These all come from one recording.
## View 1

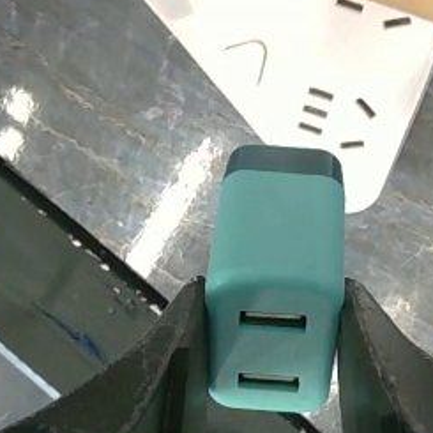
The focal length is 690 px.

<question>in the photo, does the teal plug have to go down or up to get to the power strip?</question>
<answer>Up.</answer>
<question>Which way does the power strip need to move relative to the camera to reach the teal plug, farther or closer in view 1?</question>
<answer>Closer.</answer>
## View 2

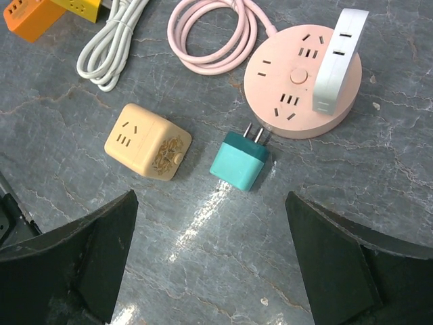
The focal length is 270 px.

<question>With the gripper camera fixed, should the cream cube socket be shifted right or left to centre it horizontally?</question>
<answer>Right.</answer>
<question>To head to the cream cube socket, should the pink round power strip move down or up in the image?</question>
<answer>Down.</answer>
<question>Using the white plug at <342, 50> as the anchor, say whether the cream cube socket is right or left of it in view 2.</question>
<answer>Left.</answer>
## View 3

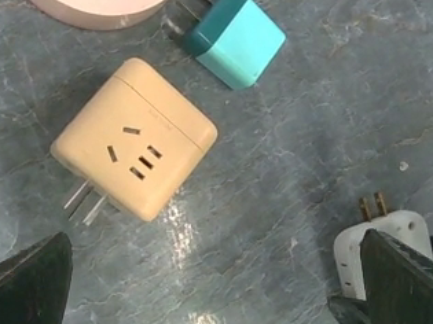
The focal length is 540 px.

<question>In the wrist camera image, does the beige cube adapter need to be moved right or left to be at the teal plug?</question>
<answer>Right.</answer>
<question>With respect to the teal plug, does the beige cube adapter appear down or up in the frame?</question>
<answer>Down.</answer>
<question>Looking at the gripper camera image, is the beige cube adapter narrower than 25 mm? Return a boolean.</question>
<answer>False</answer>
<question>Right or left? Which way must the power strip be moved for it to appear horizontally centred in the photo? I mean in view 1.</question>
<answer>Left.</answer>
